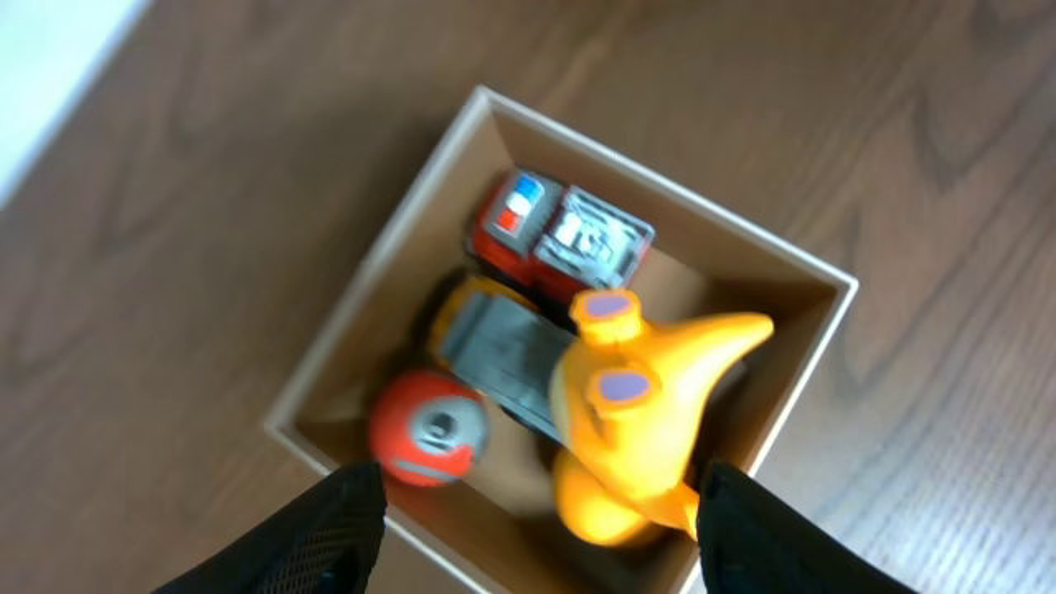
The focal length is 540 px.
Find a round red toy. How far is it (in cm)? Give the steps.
Pixel: (431, 418)
Edges: (376, 404), (478, 455)
Apparent span = √((478 − 376)² + (455 − 404)²) = 114 px
Actual span ≈ 5.5 cm
Distance from the camera = focal length × actual span ÷ apparent span = 540 × 5.5 ÷ 114 = 26.1 cm
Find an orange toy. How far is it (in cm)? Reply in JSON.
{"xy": [636, 377], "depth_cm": 19.1}
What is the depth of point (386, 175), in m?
0.362
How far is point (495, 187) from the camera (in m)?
0.301
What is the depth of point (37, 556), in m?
0.349
